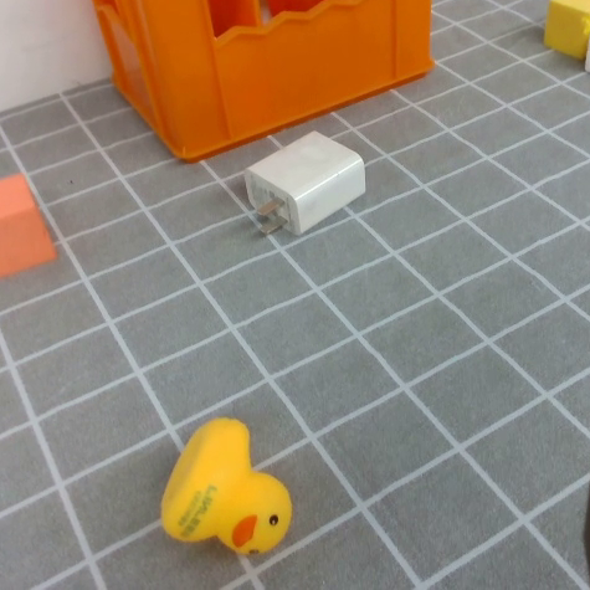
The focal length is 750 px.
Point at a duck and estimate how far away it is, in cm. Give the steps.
Pixel: (224, 499)
Endpoints: (171, 472), (290, 497)
Span in pixels = sqrt((290 - 171)**2 + (497 - 472)**2) = 122 px
Physical span ~ 4.5 cm
Depth = focal length * physical span / span in pixels = 750 * 4.5 / 122 = 27.7 cm
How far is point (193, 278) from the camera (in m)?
0.403
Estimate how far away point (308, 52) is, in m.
0.480
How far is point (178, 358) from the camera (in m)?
0.361
